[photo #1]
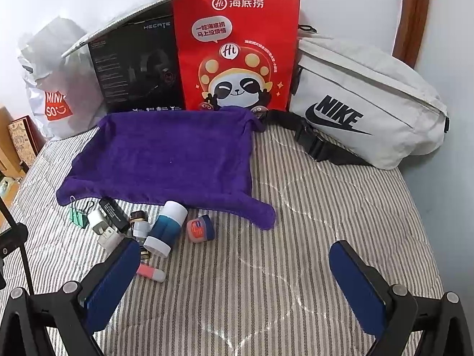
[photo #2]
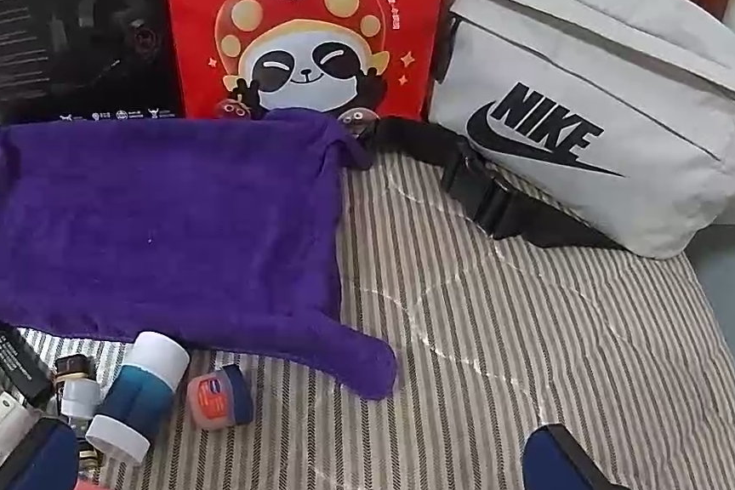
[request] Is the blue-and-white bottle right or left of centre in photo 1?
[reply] left
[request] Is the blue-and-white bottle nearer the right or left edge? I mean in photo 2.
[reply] left
